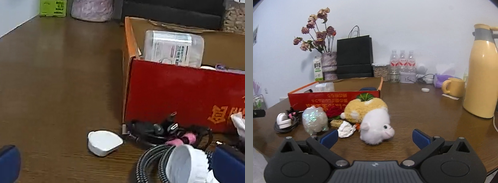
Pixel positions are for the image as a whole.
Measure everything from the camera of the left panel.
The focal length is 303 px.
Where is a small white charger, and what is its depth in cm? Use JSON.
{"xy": [103, 142], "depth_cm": 25.9}
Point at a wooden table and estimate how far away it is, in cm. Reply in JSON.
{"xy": [38, 85], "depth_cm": 37.9}
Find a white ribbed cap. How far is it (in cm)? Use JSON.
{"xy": [185, 169], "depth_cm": 20.5}
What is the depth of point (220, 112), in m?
0.299
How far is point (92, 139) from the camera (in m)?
0.260
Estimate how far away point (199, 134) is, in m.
0.267
